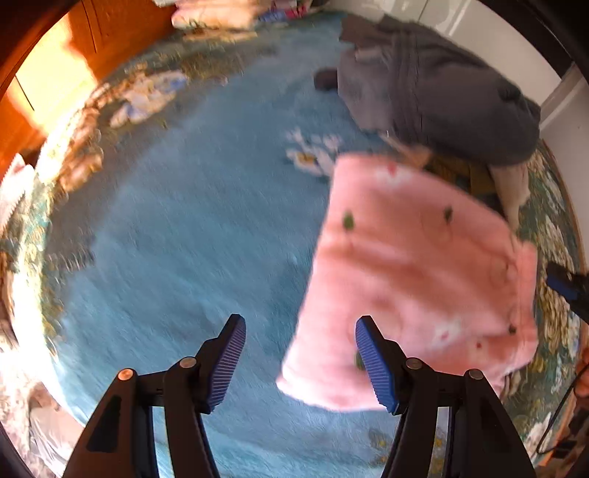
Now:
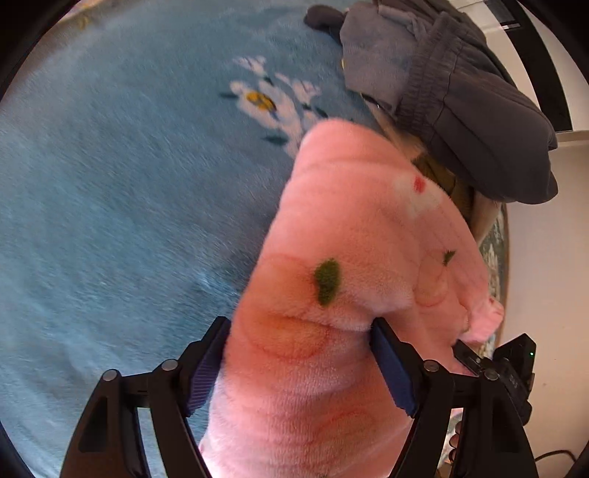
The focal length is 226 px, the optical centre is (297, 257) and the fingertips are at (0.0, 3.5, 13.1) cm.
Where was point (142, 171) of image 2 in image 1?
[250, 207]
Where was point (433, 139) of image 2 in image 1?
[427, 142]
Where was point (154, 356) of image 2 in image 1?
[264, 303]
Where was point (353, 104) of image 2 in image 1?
[368, 139]
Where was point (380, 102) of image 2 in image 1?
[384, 131]
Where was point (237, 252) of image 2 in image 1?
[311, 242]
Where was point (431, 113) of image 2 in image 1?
[416, 122]
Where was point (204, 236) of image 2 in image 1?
[292, 236]
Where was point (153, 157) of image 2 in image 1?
[254, 200]
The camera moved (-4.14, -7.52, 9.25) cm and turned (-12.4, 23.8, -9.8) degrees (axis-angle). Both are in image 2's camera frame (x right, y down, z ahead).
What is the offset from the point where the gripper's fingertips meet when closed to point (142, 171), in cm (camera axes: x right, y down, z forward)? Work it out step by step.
In image 1: (250, 207)
Lens distortion: too large to triangulate
Depth by eye: about 11.1 cm
Right of the camera: about -9.9 cm
Down from the camera: about -5.5 cm
Offset = (right, down, depth) - fingertips = (-9.9, -5.5, 11.1) - (0.0, 3.5, 13.1) = (-9.9, -9.0, -2.0) cm
Between the fingers? no
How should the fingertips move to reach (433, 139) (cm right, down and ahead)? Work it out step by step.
In image 1: (427, 142)
Lens distortion: too large to triangulate
Depth by eye: about 19.9 cm
Right of the camera: about 15.7 cm
Down from the camera: about -13.7 cm
Offset = (right, down, depth) - fingertips = (15.7, -13.7, 19.9) - (0.0, 3.5, 13.1) = (15.7, -17.2, 6.8) cm
Between the fingers? no
